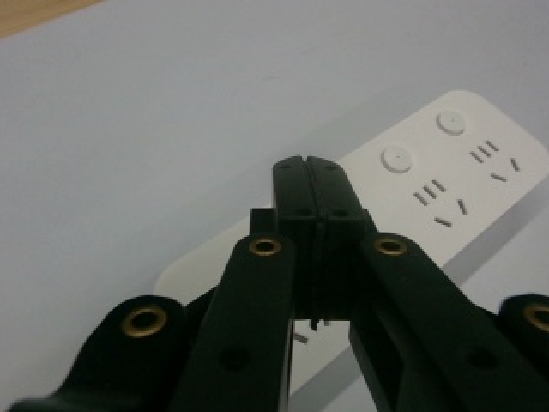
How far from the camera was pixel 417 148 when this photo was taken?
188 mm

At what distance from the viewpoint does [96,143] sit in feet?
0.713

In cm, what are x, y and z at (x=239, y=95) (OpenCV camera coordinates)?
(-2.3, -7.1, 24.1)

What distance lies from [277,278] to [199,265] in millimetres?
92

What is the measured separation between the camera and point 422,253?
7.5cm

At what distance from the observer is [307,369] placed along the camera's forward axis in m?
0.135

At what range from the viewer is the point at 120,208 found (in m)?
0.198

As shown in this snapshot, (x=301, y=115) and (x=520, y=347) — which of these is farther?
(x=301, y=115)

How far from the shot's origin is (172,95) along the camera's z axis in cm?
23.8

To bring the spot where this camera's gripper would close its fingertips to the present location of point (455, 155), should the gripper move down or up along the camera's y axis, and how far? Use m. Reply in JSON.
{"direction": "up", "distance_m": 0.021}

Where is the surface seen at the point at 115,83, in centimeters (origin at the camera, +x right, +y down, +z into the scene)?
(-10.2, -7.9, 24.1)

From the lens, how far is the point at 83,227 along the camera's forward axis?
0.628 ft

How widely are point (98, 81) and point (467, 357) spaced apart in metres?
0.257

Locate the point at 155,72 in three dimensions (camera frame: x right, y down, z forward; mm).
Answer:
(-79, -88, 247)

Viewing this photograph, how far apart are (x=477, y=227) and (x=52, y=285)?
0.200m

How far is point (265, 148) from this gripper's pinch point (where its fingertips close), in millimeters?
118

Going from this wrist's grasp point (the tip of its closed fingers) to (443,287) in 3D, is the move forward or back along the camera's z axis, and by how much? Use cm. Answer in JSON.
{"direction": "back", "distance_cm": 4.3}

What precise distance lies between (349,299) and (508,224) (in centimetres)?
16.5

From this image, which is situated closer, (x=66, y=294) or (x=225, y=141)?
(x=66, y=294)

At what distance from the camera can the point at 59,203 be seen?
198mm

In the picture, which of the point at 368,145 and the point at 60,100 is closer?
the point at 368,145

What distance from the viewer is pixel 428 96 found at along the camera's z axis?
0.249 metres

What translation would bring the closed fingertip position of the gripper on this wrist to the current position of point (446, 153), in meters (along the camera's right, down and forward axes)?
(0.081, -0.022, 0.079)

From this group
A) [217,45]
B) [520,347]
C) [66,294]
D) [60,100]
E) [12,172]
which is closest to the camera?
[520,347]

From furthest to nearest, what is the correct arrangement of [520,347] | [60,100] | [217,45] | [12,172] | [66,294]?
[217,45] → [60,100] → [12,172] → [66,294] → [520,347]

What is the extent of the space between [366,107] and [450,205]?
0.096 m

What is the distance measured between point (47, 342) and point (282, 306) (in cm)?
15.2
